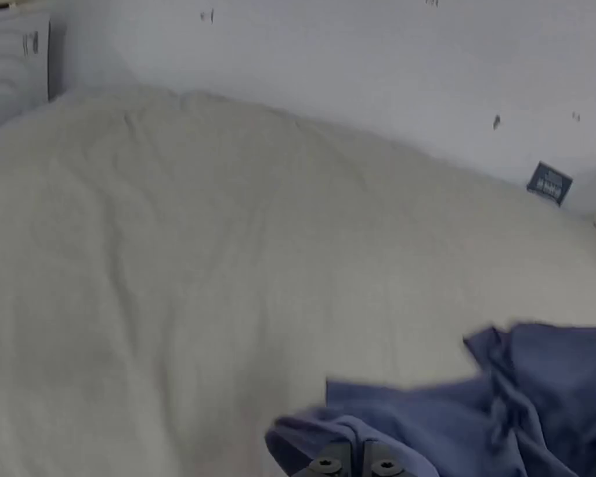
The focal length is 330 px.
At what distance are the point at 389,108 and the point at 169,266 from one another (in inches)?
34.41

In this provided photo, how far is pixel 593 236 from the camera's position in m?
0.777

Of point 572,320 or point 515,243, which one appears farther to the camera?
point 515,243

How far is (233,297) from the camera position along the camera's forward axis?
0.327 m

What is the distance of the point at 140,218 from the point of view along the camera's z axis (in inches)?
15.88

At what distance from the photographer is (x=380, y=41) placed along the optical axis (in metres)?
0.874

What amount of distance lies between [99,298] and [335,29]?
3.088 feet

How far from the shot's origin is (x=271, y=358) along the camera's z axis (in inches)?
10.98

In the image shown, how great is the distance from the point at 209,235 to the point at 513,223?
0.646 metres

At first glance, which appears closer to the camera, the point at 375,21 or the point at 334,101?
the point at 375,21

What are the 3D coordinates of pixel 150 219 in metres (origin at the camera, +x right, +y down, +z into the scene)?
(-0.189, -0.029, 0.404)

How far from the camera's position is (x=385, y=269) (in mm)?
412

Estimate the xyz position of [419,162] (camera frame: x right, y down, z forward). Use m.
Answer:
(0.313, -0.211, 0.832)

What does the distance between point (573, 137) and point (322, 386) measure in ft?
4.005

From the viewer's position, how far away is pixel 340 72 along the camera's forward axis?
3.105ft

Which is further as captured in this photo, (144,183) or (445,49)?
(445,49)

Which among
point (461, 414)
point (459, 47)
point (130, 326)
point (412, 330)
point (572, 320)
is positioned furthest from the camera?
point (459, 47)

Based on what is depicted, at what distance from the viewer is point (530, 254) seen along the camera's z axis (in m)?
0.545

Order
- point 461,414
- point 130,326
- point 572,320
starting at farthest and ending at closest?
point 572,320, point 130,326, point 461,414

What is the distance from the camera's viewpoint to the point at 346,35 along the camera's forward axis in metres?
0.884

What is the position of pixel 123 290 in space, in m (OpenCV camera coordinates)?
(-0.179, 0.045, 0.308)

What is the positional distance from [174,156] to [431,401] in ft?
1.789

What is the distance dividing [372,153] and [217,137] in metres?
0.368
